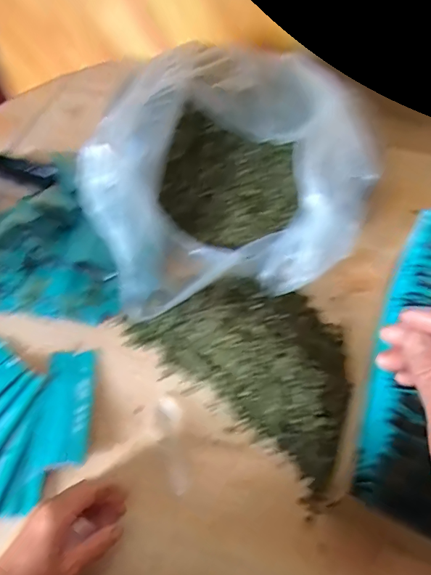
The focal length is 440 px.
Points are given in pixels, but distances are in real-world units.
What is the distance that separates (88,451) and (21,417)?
3.23 inches

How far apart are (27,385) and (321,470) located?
332 mm

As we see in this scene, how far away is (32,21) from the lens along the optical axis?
0.862 metres

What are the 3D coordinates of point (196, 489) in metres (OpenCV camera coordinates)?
(-0.020, 0.206, 0.446)

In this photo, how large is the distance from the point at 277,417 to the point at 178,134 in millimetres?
377

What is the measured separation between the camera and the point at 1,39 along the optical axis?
889 mm

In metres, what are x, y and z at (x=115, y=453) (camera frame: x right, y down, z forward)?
(-0.106, 0.176, 0.464)

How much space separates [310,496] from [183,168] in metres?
0.430

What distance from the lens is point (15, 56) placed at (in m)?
0.909

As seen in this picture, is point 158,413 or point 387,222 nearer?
point 158,413

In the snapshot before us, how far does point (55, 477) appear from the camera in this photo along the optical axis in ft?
1.465

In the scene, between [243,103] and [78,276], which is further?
[243,103]

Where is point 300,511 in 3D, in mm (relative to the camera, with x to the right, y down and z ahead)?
(85, 226, 440)

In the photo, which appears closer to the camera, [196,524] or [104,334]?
[196,524]

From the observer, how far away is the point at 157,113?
21.75 inches

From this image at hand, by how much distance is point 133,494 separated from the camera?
44.2cm

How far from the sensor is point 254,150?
615mm

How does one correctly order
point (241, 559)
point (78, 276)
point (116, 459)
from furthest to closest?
point (78, 276) > point (116, 459) > point (241, 559)

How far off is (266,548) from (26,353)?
334 mm

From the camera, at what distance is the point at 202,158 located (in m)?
0.603

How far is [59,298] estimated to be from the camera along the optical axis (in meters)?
0.543

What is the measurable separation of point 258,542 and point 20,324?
0.364 m

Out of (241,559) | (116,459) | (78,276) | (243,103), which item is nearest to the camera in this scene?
(241,559)
